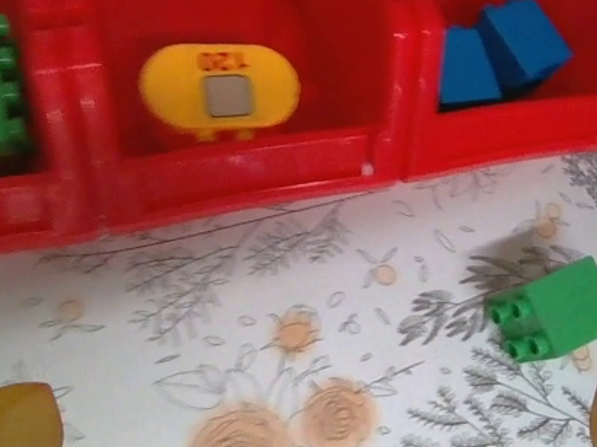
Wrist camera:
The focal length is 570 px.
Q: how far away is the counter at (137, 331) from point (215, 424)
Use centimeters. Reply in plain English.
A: As the crow flies, point (215, 424) to the counter at (137, 331) is 4.8 cm.
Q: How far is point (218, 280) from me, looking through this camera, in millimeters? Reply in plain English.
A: From where the picture was taken, point (218, 280) is about 241 mm away.
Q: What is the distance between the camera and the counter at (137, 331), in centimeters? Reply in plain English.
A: The estimated depth of the counter at (137, 331) from the camera is 22.8 cm.
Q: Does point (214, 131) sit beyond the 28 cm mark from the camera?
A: nope
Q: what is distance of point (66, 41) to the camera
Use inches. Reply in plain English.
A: The distance from the camera to point (66, 41) is 6.9 in.
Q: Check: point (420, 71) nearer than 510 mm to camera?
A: yep
